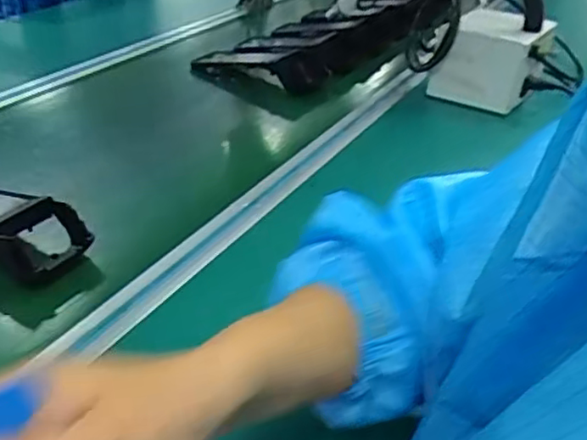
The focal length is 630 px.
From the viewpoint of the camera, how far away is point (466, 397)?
300 mm

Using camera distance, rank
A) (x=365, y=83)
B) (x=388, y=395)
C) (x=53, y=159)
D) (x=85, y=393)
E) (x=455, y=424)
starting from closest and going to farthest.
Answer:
(x=85, y=393) < (x=455, y=424) < (x=388, y=395) < (x=53, y=159) < (x=365, y=83)

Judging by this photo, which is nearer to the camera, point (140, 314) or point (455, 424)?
point (455, 424)

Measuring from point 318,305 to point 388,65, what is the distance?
2.554ft

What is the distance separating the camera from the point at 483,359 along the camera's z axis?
0.917 feet

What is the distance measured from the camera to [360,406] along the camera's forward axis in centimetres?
36.5

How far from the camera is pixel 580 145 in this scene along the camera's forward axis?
23.5 centimetres

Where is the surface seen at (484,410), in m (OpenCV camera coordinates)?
(0.088, 0.088, 0.295)

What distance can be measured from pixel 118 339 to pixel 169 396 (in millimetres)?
272

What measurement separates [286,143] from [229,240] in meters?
0.330

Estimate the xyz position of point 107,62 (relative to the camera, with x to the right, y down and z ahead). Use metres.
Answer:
(-0.296, -0.248, 1.009)

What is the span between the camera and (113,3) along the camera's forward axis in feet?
3.693

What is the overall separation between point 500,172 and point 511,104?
2.032ft

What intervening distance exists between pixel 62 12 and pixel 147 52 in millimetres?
215

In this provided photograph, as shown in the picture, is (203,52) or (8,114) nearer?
(8,114)

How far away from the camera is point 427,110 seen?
93.6 cm

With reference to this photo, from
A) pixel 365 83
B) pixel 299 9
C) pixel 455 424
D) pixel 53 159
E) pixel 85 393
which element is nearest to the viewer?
pixel 85 393

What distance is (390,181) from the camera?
83.1 cm

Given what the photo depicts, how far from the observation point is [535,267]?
25.0 cm

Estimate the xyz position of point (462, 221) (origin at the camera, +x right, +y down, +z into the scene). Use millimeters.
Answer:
(88, 1, 342)

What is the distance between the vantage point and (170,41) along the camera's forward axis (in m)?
1.096

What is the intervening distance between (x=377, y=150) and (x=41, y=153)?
16.90 inches

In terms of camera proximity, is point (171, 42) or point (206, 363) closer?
point (206, 363)
